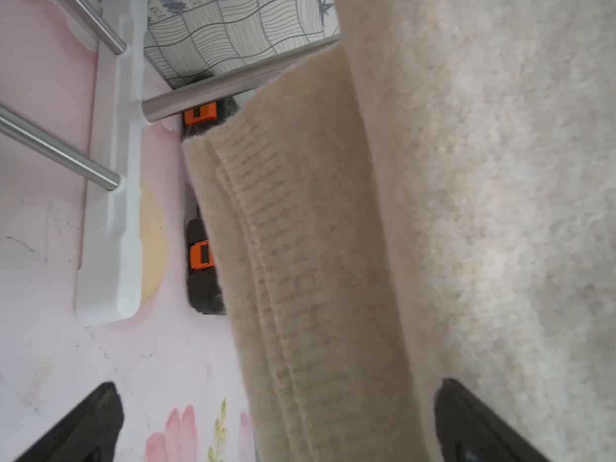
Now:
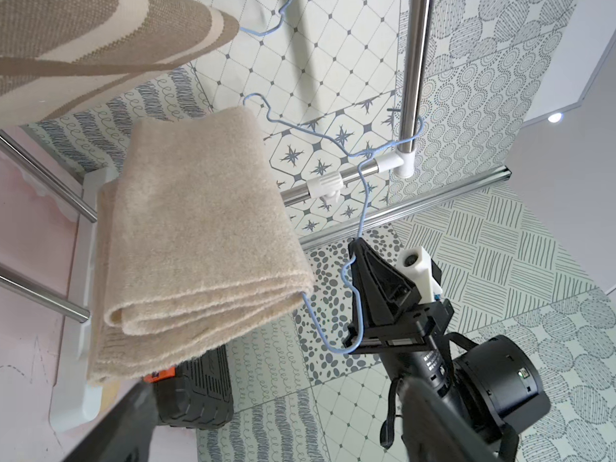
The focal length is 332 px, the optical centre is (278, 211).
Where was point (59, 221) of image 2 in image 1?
[70, 45]
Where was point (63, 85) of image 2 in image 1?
out of view
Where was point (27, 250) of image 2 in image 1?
[23, 77]
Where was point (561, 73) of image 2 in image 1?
out of view
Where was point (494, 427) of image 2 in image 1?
out of view
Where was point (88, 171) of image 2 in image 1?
out of view
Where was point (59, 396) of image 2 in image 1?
[86, 281]
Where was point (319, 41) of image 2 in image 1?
out of view
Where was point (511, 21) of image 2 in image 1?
out of view
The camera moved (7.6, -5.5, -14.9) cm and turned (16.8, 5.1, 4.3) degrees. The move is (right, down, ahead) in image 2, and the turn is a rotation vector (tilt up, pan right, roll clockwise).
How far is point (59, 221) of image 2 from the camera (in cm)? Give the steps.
Same point in image 1: (70, 45)
Lens distortion: small, but non-square pixels can throw off triangulation
Depth by eye ~ 50.5 cm
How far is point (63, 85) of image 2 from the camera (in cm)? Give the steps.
Same point in image 1: out of view, so can't triangulate
Depth by eye ~ 27.5 cm
